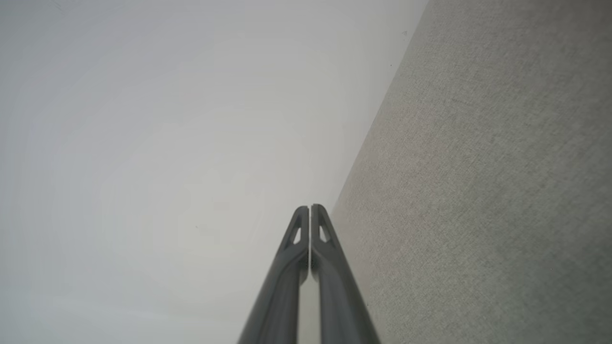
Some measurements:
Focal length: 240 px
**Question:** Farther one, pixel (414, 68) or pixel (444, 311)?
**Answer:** Pixel (414, 68).

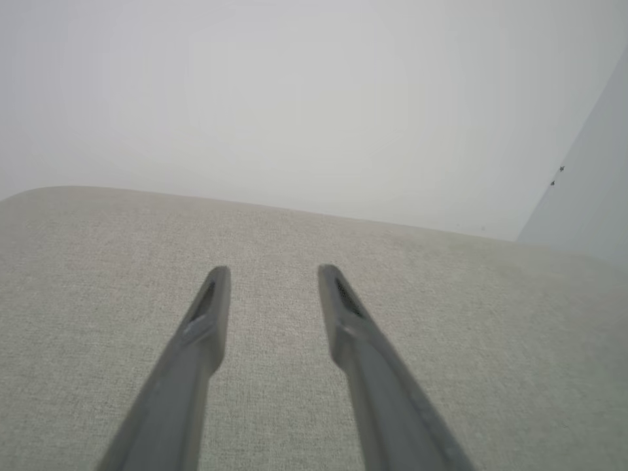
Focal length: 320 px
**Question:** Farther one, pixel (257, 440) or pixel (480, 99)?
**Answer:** Pixel (480, 99).

